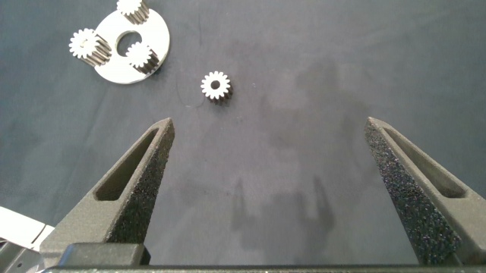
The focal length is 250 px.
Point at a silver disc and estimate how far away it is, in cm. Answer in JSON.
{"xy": [156, 38], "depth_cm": 39.7}
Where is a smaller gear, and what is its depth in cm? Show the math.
Location: (215, 86)
Opposite edges: (203, 93), (230, 80)
Span in pixels = sqrt((230 - 203)^2 + (93 - 80)^2) = 30 px
True span: about 4.2 cm
Distance from the camera = focal length * true span / span in pixels = 250 * 4.2 / 30 = 35.0 cm
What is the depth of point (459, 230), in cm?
6.7
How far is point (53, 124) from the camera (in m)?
0.40
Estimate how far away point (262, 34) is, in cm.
38.1
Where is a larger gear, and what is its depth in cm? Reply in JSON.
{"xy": [89, 46], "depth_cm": 37.2}
